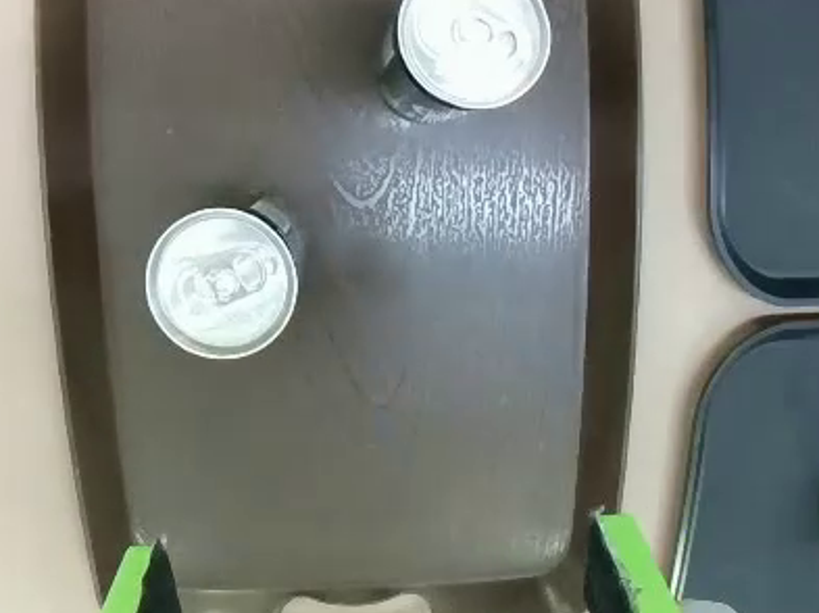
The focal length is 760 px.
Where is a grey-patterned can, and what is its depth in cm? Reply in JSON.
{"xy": [221, 280], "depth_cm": 25.2}
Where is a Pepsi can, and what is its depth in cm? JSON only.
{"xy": [474, 36], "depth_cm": 23.6}
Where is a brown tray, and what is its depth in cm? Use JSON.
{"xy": [332, 436], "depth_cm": 39.1}
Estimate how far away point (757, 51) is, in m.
0.349
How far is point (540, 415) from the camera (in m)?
0.392
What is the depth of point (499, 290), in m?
0.375
